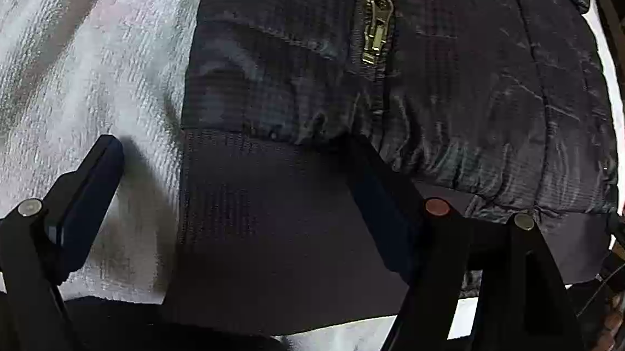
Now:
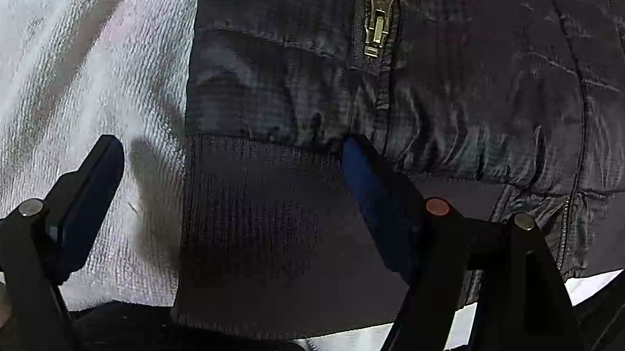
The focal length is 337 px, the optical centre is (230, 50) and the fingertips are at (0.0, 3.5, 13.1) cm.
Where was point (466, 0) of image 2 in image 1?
[454, 19]
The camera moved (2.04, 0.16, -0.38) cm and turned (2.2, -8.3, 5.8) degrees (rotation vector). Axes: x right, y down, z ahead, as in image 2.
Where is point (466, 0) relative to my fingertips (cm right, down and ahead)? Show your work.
In image 1: (454, 19)
Lens distortion: significant, but it mostly cancels in the depth
Without the rotation = (454, 19) rotated by (-2.2, 8.3, -5.8) degrees = (527, 1)
Shift in x = 527 − 466 = 61 px
Pixels from centre = 527 − 230 = 297 px
Depth = (focal length × move right − pixels from centre × move ahead) ÷ shift = (337 × 2.04 − 297 × (-0.38)) ÷ 61 = (687.48 − (-112.86)) ÷ 61 = 800.34 ÷ 61 = 13.1 cm
Right of the camera ≈ 11.2 cm
Down from the camera ≈ -2.4 cm
Offset = (right, down, depth) − fingertips = (11.2, -2.4, 13.1) − (0.0, 3.5, 13.1) = (11.2, -5.9, 0.0) cm
Between the fingers? no
